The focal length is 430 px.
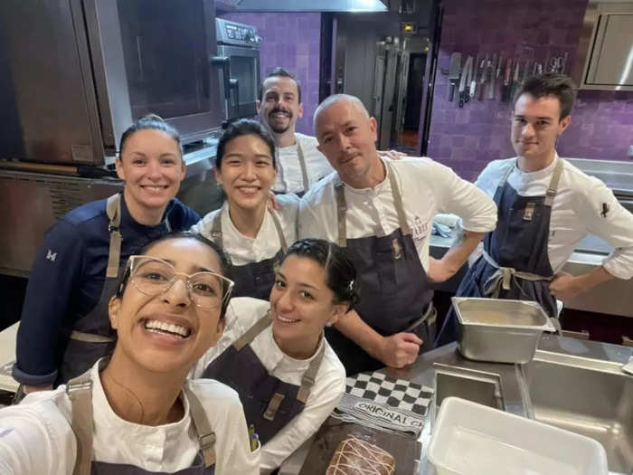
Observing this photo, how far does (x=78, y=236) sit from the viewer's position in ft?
3.76

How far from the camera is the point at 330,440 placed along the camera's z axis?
1.01m

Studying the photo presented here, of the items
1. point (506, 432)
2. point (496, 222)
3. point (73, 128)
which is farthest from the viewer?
point (496, 222)

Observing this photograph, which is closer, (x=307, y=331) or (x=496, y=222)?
(x=307, y=331)

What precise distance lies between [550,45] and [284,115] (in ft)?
7.24

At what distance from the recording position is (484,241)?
6.64 ft

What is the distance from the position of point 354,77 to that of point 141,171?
12.2 ft

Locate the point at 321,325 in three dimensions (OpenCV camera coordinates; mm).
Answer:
(13, 230, 1116)

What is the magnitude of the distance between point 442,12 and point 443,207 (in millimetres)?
2162

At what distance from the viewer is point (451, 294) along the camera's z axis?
106 inches

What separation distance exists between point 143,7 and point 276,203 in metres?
0.82

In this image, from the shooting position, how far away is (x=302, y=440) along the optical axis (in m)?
1.02

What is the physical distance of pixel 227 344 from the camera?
46.5 inches

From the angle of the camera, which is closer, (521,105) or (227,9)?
(521,105)

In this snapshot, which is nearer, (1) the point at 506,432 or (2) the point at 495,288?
(1) the point at 506,432

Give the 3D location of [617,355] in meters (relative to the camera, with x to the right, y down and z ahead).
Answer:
(1.00, 0.39, 1.41)

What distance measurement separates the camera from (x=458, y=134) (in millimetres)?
3389

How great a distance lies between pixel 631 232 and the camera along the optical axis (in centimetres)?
162

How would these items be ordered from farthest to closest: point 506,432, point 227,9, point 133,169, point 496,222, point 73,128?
point 227,9 > point 496,222 > point 73,128 > point 133,169 > point 506,432

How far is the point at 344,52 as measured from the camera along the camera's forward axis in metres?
3.64

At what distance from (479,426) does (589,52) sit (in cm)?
300

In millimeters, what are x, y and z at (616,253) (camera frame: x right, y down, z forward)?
(1187, 64, 1688)

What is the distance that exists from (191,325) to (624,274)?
5.61 ft
